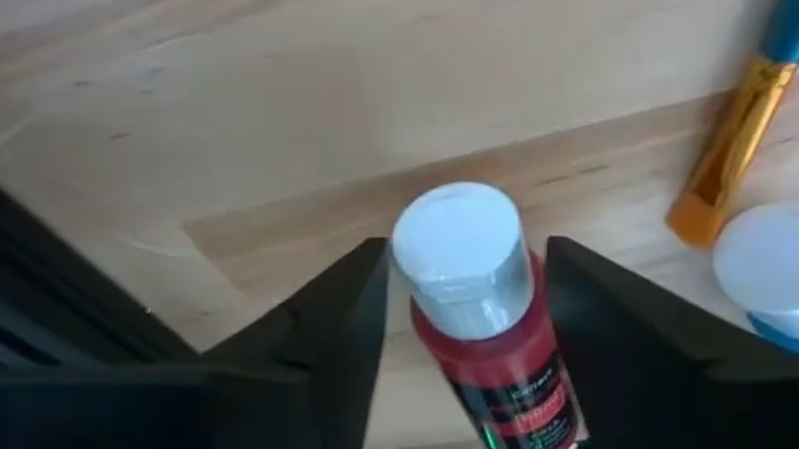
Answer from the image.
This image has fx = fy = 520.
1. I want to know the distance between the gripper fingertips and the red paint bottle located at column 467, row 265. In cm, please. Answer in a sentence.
From the end effector fingertips to the red paint bottle located at column 467, row 265 it is 1 centimeter.
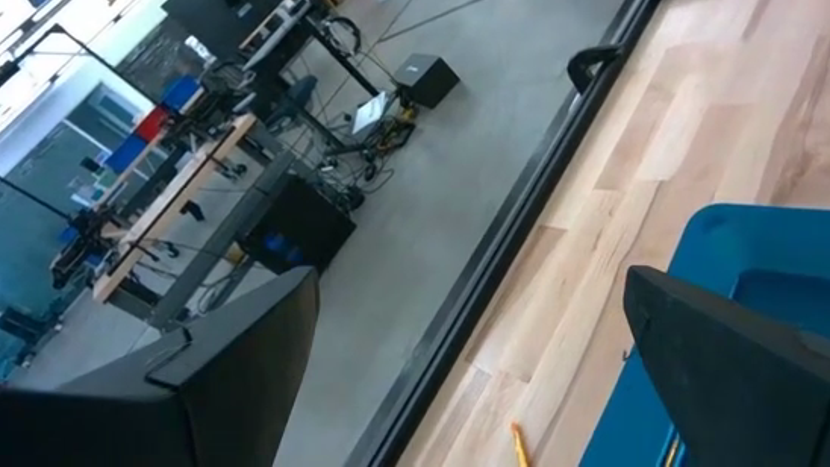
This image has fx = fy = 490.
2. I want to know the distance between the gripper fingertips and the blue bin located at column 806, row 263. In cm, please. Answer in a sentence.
From the end effector fingertips to the blue bin located at column 806, row 263 it is 33 centimeters.
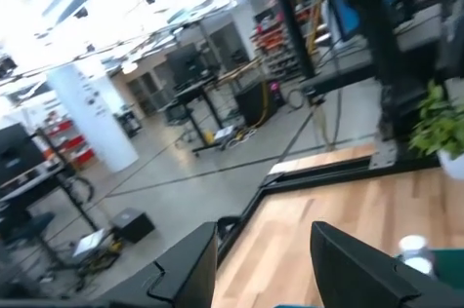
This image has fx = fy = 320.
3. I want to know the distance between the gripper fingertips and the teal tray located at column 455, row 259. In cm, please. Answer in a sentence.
From the end effector fingertips to the teal tray located at column 455, row 259 it is 37 centimeters.
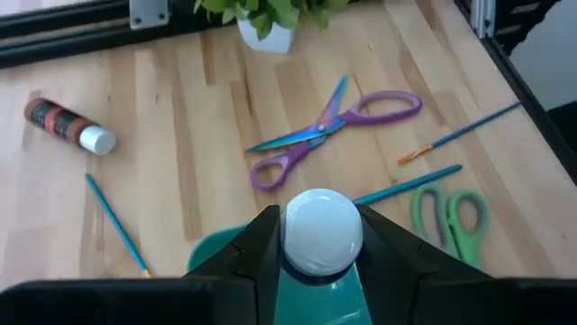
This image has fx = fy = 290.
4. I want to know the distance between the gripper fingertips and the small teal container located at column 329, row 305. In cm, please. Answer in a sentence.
From the end effector fingertips to the small teal container located at column 329, row 305 it is 19 centimeters.
